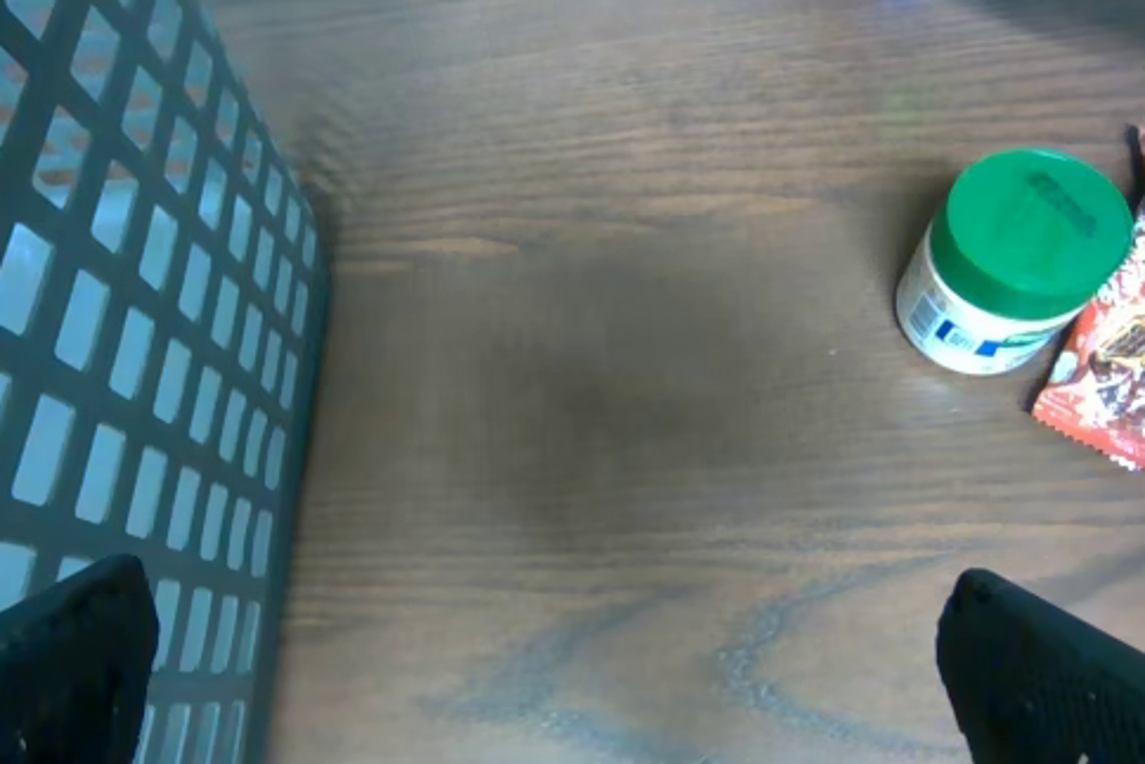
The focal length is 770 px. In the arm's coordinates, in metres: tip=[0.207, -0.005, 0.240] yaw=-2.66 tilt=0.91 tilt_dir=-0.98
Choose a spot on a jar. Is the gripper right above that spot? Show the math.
Jar: pixel (1020, 254)
Spot straight below the gripper: (639, 680)
Gap right in the picture ≈ 0.152 m
Gap up in the picture ≈ 0.143 m
Picture right, in the arm's axes = (cos(yaw), sin(yaw)) = (cos(-2.66), sin(-2.66)) = (-0.886, -0.463)
Picture up, in the arm's axes = (-sin(yaw), cos(yaw)) = (0.463, -0.886)
Move = gap right × picture right + gap up × picture up = 0.152 × (-0.886, -0.463) + 0.143 × (0.463, -0.886) = (-0.068, -0.197) m
Target = tip + move = (0.207, -0.005) + (-0.068, -0.197) = (0.139, -0.202) m
Distance to move = √((-0.068)² + (-0.197)²) = 0.208 m
Lined up (within 0.02 m)? 0.208 ≥ 0.02, so no
